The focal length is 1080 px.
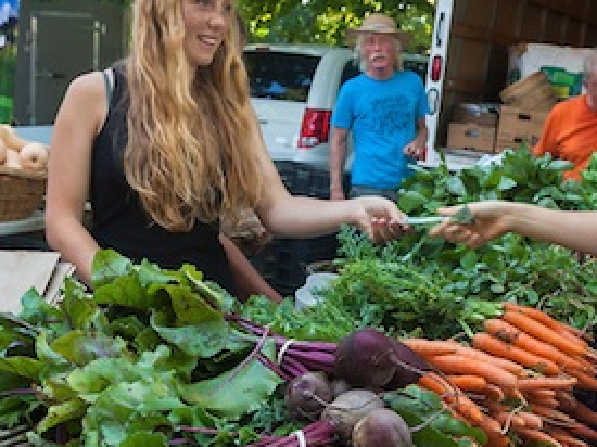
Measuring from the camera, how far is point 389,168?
7.58 m

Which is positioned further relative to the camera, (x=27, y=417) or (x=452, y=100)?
(x=452, y=100)

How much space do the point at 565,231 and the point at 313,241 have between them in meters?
3.51

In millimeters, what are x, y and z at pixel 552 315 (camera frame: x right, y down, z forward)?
(700, 255, 3002)

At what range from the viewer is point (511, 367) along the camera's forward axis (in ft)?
8.08

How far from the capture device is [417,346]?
244cm

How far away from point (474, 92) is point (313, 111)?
1.30 metres

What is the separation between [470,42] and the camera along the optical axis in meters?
8.34

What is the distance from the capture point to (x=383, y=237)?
3.08 meters

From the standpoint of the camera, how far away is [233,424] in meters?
1.88

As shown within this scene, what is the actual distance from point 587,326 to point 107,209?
4.42 feet

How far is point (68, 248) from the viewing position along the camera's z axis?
9.58ft

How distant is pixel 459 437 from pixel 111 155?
134 centimetres

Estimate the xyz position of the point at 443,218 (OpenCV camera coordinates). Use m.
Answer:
(0.42, -0.01, 3.12)

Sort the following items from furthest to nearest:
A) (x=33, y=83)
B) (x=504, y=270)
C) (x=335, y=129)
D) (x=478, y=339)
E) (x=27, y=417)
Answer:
(x=33, y=83), (x=335, y=129), (x=504, y=270), (x=478, y=339), (x=27, y=417)

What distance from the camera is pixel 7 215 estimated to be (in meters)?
5.31

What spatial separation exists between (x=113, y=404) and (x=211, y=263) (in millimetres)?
1360

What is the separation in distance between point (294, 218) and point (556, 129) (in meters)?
3.76

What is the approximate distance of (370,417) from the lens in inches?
70.5

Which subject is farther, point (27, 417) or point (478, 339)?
point (478, 339)

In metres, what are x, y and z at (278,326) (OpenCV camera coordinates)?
(-0.04, 0.22, 2.27)

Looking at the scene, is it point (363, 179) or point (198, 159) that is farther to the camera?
point (363, 179)

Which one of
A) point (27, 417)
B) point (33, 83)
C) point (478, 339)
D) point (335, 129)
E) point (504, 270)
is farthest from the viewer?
point (33, 83)
